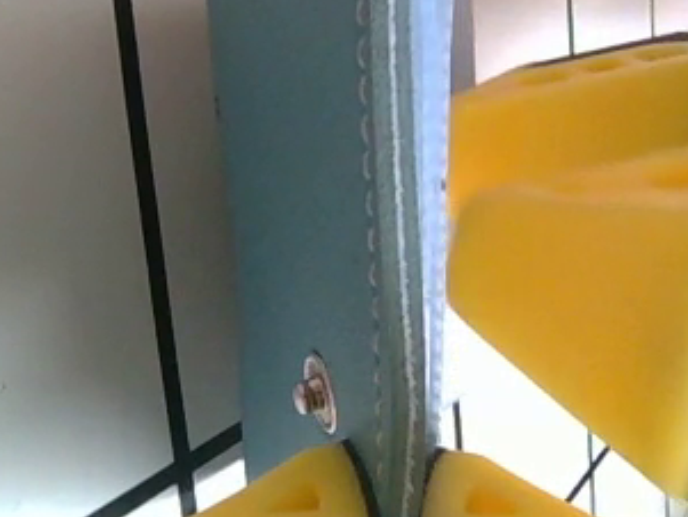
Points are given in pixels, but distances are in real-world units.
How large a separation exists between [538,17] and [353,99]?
0.220 m

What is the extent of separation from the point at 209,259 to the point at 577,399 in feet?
0.267

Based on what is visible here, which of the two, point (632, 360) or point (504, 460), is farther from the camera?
point (504, 460)

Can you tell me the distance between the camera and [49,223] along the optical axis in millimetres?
138

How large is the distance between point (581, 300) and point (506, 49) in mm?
174

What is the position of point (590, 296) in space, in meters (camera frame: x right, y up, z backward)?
(0.028, -0.004, -0.103)

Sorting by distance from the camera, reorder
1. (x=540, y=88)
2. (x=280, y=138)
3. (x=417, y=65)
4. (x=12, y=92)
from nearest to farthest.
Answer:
(x=417, y=65), (x=280, y=138), (x=12, y=92), (x=540, y=88)

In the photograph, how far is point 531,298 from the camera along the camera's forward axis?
10.8 cm

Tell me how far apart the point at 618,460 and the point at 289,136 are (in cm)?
31.9

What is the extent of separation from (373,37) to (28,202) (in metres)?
0.078

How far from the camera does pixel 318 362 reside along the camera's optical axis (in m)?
0.096

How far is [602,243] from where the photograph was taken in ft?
0.330

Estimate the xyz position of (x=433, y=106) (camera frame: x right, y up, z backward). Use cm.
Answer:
(0.8, 1.3, -7.9)

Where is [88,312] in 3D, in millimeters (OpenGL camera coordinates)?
(-40, -8, -145)

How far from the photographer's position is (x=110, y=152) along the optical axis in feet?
0.478

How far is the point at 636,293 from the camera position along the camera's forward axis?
9.8cm

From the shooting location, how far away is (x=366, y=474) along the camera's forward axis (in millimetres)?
86

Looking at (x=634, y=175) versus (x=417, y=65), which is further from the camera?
(x=634, y=175)

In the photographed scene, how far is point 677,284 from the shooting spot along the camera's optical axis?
9.5 cm

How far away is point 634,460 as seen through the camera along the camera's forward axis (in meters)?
0.102

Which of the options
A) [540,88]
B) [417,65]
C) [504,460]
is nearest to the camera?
[417,65]

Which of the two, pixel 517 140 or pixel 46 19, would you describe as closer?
pixel 46 19

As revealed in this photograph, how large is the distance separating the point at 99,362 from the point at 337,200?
77mm
